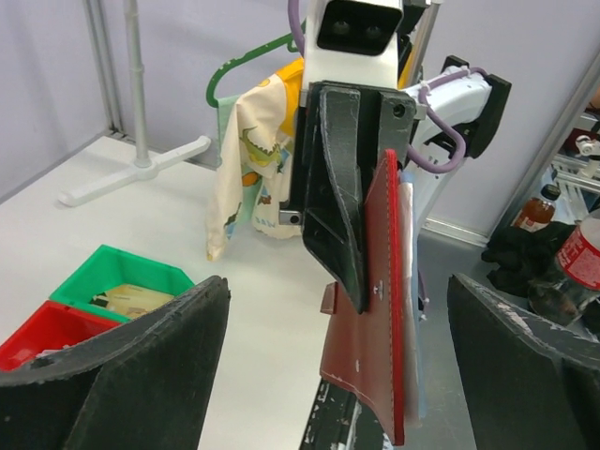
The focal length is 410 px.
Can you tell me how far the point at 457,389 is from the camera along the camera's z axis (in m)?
0.659

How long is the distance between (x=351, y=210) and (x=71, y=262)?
702 millimetres

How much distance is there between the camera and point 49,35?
86.8 centimetres

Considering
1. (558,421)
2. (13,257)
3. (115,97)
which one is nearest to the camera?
(558,421)

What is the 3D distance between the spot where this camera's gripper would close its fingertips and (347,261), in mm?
77

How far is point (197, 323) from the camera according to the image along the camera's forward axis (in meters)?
0.116

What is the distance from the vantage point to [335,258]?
0.244m

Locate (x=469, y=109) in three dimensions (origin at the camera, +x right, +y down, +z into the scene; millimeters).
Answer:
(213, -146, 490)

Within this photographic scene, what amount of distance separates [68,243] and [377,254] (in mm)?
774

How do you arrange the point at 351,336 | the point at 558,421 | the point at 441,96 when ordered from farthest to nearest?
the point at 441,96 → the point at 351,336 → the point at 558,421

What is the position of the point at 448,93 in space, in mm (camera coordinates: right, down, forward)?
(173, -153, 455)

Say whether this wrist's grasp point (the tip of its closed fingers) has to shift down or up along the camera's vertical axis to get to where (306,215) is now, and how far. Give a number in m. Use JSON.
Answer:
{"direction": "up", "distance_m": 0.025}

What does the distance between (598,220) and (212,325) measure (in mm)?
759

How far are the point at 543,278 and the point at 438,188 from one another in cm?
38.3

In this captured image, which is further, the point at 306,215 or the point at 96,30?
the point at 96,30

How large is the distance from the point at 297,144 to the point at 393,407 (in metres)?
0.170

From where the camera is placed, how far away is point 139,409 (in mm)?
85

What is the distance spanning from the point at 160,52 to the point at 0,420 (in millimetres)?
1036

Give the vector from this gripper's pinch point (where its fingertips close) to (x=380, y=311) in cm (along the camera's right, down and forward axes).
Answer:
(2.0, 1.6, 1.5)

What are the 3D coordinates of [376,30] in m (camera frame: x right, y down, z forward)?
(0.043, -0.109, 0.222)

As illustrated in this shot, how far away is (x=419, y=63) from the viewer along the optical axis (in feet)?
1.955

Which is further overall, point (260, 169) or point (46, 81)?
point (46, 81)

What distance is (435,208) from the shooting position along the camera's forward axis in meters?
0.969

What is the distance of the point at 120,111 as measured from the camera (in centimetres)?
110.8

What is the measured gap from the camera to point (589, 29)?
63.9cm

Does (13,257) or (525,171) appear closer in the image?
(13,257)

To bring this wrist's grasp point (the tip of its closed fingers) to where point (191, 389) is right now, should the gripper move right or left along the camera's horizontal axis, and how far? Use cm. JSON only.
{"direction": "left", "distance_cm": 4.3}
